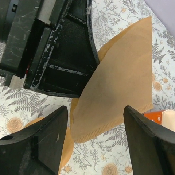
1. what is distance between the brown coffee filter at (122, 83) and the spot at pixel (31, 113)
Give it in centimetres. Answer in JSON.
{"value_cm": 34.5}
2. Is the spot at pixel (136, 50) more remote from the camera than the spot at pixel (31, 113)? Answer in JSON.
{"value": false}
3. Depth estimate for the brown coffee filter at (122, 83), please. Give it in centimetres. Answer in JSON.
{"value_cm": 16.0}
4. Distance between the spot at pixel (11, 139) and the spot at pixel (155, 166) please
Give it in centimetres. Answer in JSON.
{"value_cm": 6.6}
